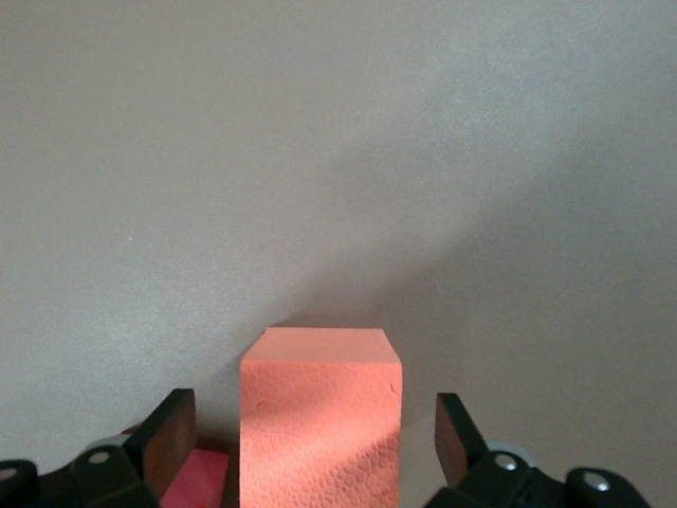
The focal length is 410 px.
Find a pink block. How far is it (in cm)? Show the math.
Location: (321, 410)
Endpoints: (240, 418), (400, 418)
Size in the image = 400 - 240 = 160 px
Real size: about 5.9 cm
Distance = focal length * real size / size in the image = 410 * 5.9 / 160 = 15.1 cm
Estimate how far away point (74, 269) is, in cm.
20.9
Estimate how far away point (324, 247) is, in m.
0.209
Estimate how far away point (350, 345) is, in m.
0.176
